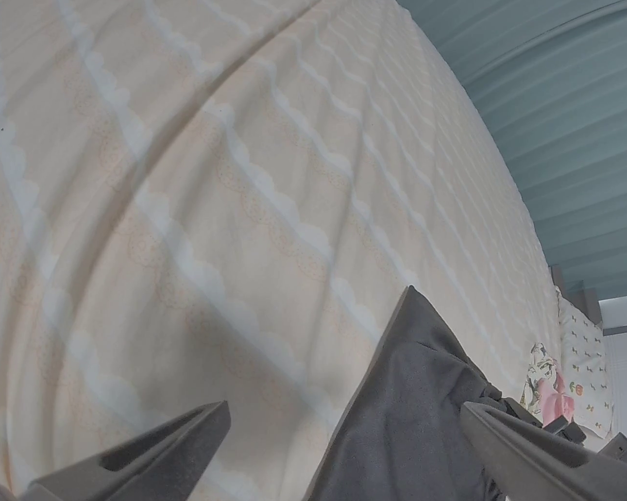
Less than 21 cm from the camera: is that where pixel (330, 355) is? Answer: Yes.
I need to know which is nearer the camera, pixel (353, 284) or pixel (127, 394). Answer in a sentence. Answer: Pretty sure it's pixel (127, 394).
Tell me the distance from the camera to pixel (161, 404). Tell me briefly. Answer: Looks like 10.1 cm.
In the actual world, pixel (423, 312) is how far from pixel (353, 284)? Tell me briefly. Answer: 7.5 cm
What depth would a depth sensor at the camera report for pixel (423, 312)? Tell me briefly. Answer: Roughly 21.1 cm from the viewpoint.
